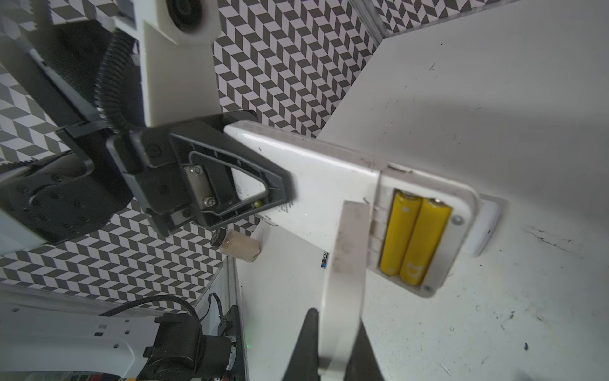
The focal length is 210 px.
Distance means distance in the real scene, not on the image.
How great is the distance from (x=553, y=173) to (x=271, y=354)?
41.7 centimetres

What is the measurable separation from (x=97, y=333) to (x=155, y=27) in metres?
0.390

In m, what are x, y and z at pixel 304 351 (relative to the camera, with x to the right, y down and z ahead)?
(0.000, 0.046, 0.063)

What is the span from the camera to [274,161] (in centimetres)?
11.8

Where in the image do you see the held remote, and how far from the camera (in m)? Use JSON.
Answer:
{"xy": [329, 178], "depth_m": 0.098}

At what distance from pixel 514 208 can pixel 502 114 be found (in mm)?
117

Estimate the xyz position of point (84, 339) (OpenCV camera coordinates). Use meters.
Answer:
(-0.294, 0.188, 0.311)

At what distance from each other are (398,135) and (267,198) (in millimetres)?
296

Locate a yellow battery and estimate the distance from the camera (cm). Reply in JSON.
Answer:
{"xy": [424, 244], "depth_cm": 8.0}

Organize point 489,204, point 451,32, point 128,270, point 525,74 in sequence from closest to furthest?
point 489,204 → point 525,74 → point 451,32 → point 128,270

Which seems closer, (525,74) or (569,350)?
(569,350)

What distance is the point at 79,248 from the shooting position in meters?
0.577

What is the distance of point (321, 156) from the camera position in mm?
97

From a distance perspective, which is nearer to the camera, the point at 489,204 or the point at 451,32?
the point at 489,204

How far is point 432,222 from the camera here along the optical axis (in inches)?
2.92

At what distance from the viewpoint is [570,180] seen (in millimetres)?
159

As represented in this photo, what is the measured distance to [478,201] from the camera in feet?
0.221

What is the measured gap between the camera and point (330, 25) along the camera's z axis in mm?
586

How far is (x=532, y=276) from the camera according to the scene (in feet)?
0.492
